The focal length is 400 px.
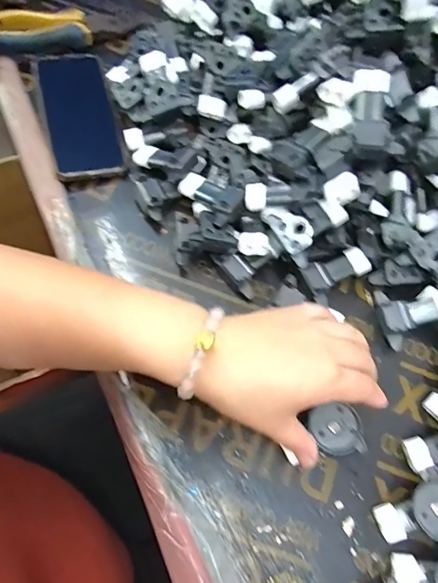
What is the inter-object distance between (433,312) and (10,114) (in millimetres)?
462

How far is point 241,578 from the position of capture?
29.7cm

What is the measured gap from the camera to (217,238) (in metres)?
0.38

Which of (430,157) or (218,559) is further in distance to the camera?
(430,157)

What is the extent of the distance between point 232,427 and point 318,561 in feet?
0.41

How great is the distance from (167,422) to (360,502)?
0.18 m

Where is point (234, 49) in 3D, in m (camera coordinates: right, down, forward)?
(0.015, -0.244, 0.446)

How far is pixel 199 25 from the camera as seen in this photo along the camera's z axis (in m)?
0.47

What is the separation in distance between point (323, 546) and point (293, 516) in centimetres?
3.3

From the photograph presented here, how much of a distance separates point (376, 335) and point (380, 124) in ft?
0.61

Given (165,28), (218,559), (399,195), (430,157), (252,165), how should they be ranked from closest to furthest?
(218,559), (430,157), (399,195), (252,165), (165,28)

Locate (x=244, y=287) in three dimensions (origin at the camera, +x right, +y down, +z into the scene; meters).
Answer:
(0.024, -0.001, 0.399)

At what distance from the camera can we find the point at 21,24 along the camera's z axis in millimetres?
477

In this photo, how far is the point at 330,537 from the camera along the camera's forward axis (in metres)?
0.32

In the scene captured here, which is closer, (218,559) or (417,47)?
(218,559)

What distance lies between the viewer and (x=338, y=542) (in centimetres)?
31.7

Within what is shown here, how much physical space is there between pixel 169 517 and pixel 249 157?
342mm

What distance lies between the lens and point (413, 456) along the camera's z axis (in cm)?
34.3

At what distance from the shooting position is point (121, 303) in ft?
0.91

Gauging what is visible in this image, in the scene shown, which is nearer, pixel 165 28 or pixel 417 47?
pixel 417 47

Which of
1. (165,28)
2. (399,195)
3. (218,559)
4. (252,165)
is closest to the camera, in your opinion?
(218,559)

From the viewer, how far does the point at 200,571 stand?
0.29m

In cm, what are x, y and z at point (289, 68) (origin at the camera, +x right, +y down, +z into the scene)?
(6.4, -20.0, 39.6)
